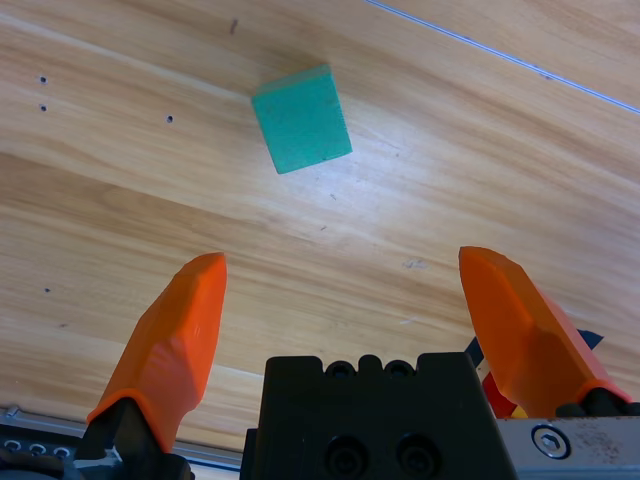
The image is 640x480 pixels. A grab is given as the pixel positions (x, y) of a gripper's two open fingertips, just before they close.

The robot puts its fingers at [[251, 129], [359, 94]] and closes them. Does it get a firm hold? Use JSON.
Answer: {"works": true}

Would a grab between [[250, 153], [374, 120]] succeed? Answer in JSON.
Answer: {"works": true}

